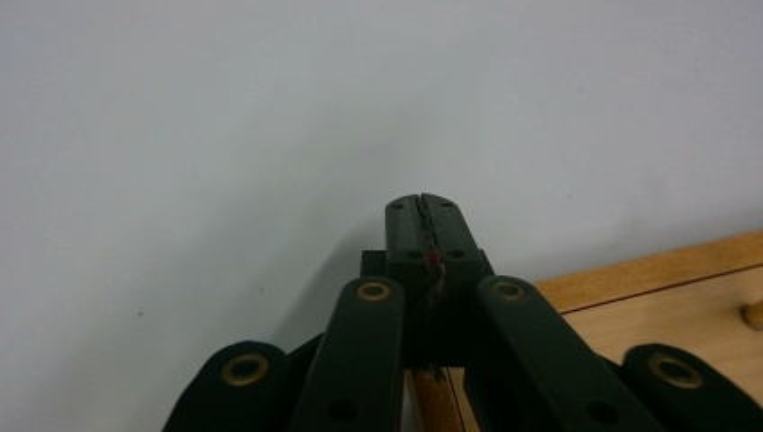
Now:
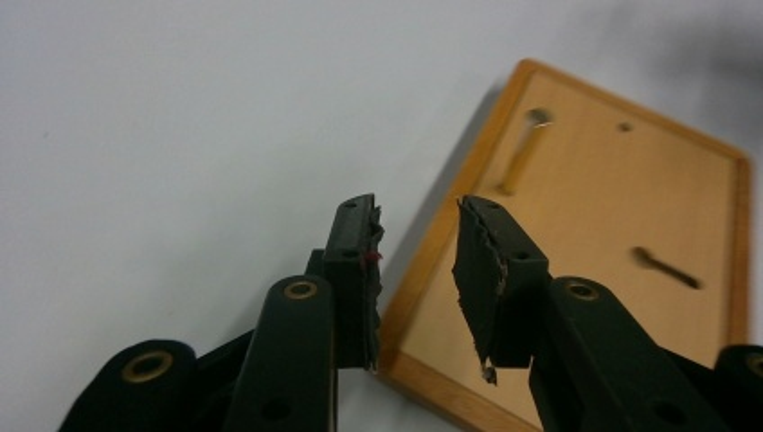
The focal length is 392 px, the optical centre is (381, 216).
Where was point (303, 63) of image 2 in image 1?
[489, 164]
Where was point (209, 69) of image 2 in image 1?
[354, 179]
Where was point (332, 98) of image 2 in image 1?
[543, 228]
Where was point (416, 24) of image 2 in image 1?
[645, 83]
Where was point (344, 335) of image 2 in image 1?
on the gripper
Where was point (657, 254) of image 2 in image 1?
out of view
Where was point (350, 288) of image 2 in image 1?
on the gripper
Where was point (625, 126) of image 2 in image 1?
out of view
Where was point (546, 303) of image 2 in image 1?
on the gripper
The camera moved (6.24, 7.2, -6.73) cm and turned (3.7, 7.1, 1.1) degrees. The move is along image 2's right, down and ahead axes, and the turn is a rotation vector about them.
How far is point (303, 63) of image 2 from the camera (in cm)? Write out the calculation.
Same point in image 1: (489, 164)
Lens distortion: small
Without the rotation = (489, 164) rotated by (-3.7, -7.1, -1.1) degrees = (437, 189)
Shift in x = 437 − 303 = 134 px
Pixels from centre = 437 − 381 = 56 px
Depth = (focal length × move right − pixels from centre × move ahead) ÷ shift = (392 × 6.24 − 56 × (-6.73)) ÷ 134 = (2446.08 − (-376.88)) ÷ 134 = 2822.96 ÷ 134 = 21.1 cm
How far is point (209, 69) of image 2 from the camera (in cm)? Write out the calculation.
Same point in image 1: (354, 179)
Lens distortion: small
Without the rotation = (354, 179) rotated by (-3.7, -7.1, -1.1) degrees = (304, 205)
Shift in y = 205 − 69 = 136 px
Pixels from centre = 205 − 216 = -11 px
Depth = (focal length × move down − pixels from centre × move ahead) ÷ shift = (392 × 7.2 − (-11) × (-6.73)) ÷ 136 = (2822.4 − 74.03) ÷ 136 = 2748.37 ÷ 136 = 20.2 cm
